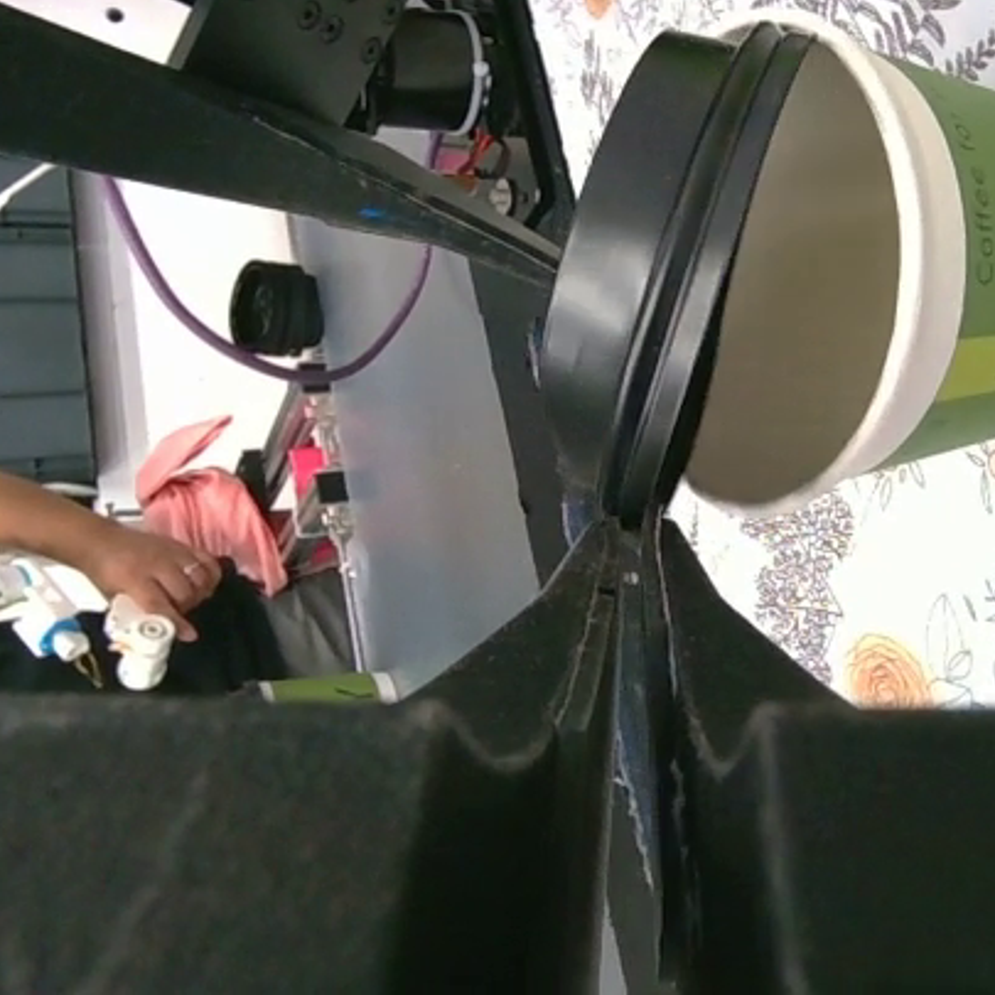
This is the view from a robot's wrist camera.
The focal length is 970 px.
The side-to-side move that centers the gripper on the lidless green cup @ <971, 264> is 5.0cm to the right.
Counting only the direction the gripper points, the lidless green cup @ <971, 264> is ahead of the jaw tips by 2.8cm.
The distance between the lens and the lid @ <676, 165> is 12.4cm.
